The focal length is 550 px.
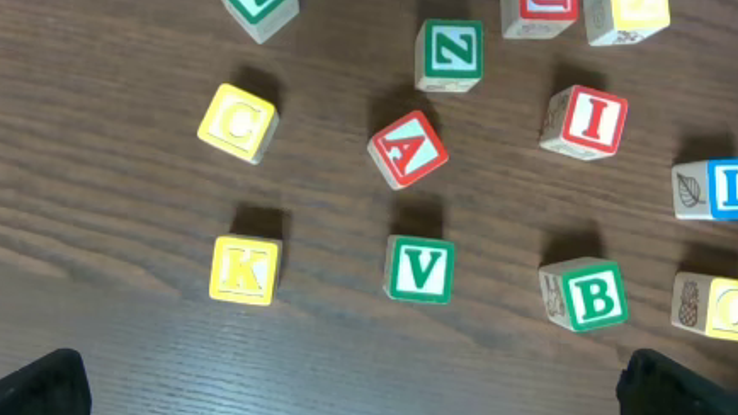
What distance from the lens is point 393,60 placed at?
0.990 ft

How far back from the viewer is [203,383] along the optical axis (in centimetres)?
29.1

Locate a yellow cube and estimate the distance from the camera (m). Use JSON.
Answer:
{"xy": [631, 5], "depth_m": 0.282}

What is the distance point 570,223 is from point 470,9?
0.430 feet

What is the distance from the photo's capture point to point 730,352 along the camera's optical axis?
1.032 ft

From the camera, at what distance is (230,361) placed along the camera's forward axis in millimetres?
292

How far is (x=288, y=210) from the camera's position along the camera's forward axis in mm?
296

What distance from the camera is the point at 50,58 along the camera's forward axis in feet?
0.94

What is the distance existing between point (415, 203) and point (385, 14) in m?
0.10

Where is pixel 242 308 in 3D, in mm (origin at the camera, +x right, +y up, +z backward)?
(-68, -54, -293)

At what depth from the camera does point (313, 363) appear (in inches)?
11.65

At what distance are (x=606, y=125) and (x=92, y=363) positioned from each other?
0.29 meters

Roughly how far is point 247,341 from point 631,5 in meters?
0.26

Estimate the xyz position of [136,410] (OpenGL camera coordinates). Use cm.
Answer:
(-12.2, -10.7, -28.8)

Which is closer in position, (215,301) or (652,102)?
(215,301)

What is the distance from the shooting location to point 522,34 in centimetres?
30.2
